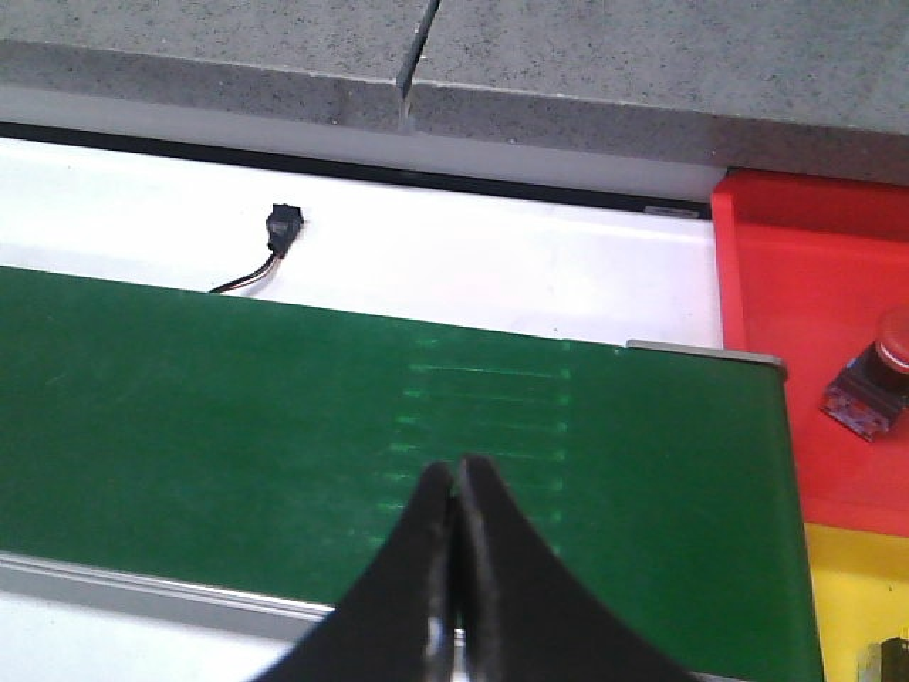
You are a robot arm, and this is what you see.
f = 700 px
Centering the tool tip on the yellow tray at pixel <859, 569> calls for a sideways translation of 0.201 meters to the right.
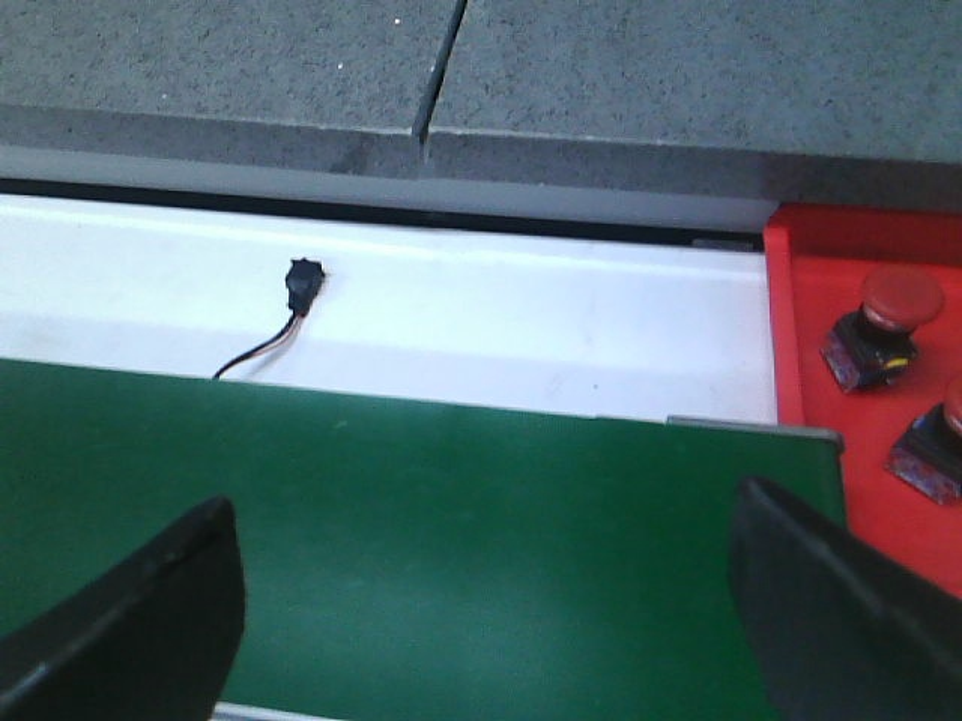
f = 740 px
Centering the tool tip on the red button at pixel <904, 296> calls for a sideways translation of 0.207 meters to the right.
